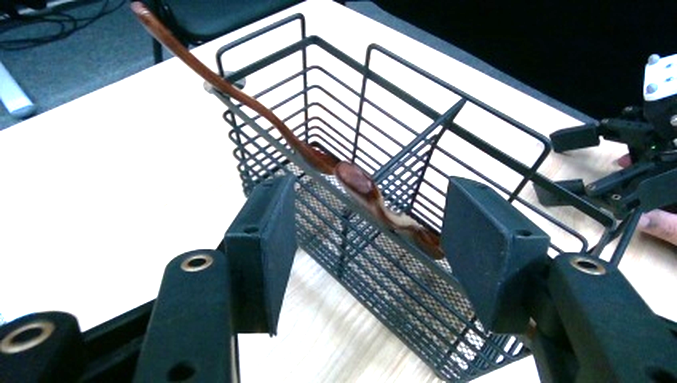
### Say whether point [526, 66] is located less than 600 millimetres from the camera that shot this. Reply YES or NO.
NO

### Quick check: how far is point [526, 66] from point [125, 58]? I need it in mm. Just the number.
1563

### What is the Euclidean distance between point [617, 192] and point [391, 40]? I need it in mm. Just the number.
331

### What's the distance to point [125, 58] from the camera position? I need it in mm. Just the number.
1414

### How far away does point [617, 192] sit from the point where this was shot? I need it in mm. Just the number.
270

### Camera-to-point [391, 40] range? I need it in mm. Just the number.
481

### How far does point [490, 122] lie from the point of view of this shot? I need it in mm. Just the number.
390

